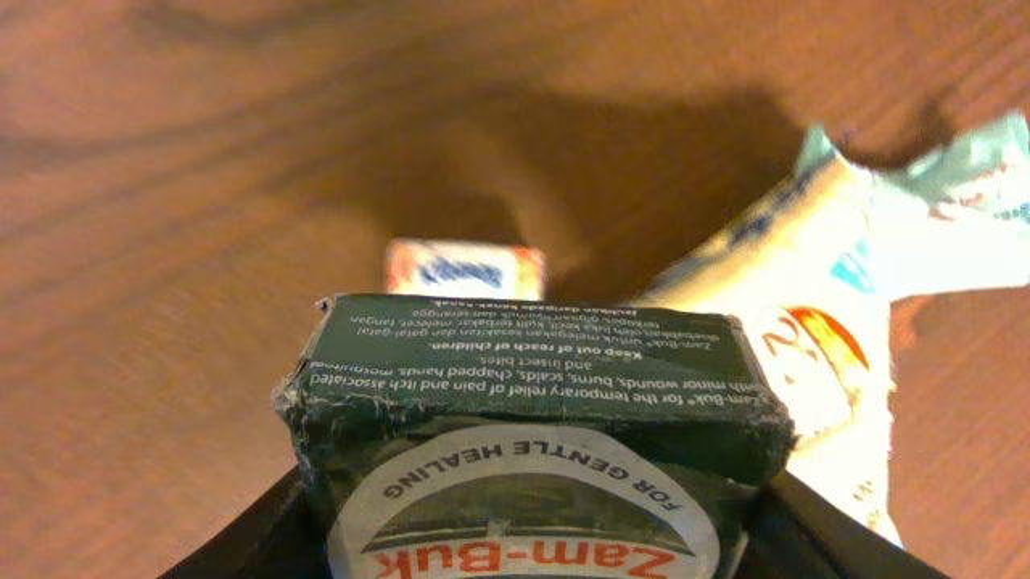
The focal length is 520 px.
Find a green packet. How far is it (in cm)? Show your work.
Position in the image: (538, 439)
Endpoints: (292, 436), (792, 436)
Apparent span = 792 - 292 = 500 px
Real span ~ 6.1 cm
Depth = focal length * real span / apparent span = 520 * 6.1 / 500 = 6.3 cm
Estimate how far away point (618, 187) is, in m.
0.225
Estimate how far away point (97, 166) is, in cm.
18.9
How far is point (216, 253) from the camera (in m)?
0.195
